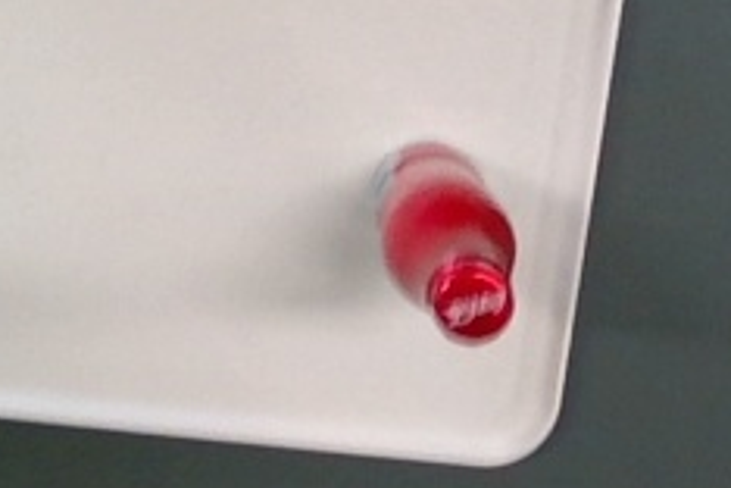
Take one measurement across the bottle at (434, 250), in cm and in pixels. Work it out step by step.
Physical span ~ 4.7 cm
Opposite edges: (395, 276), (498, 210)
Apparent span = sqrt((498 - 395)**2 + (276 - 210)**2) = 122 px
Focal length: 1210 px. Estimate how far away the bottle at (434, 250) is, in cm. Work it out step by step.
Depth = focal length * physical span / apparent span = 1210 * 4.7 / 122 = 46.6 cm
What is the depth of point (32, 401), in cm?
57.7
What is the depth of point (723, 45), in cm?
56.6
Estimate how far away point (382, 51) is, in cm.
55.8
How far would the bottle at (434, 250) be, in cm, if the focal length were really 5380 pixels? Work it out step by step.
Depth = focal length * physical span / apparent span = 5380 * 4.7 / 122 = 207.3 cm
